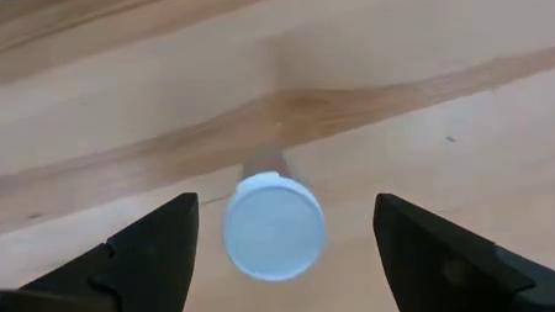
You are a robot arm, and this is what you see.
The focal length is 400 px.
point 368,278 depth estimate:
16.4 centimeters
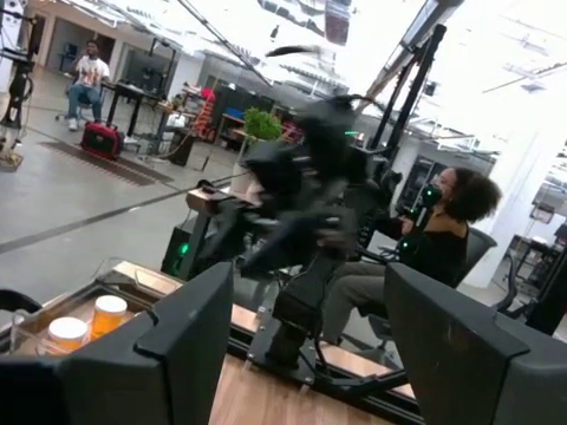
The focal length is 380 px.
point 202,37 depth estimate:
517.7 centimeters
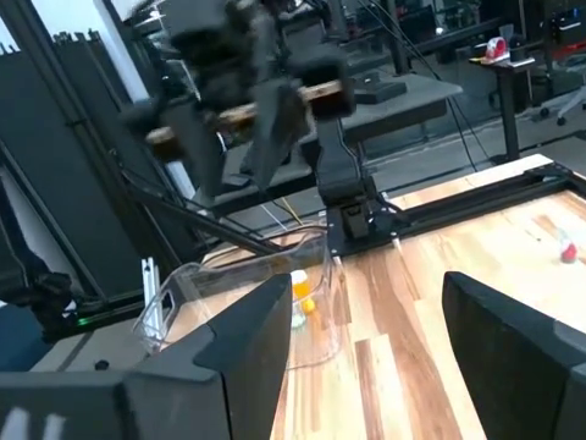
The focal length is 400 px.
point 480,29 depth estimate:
306.7 centimeters
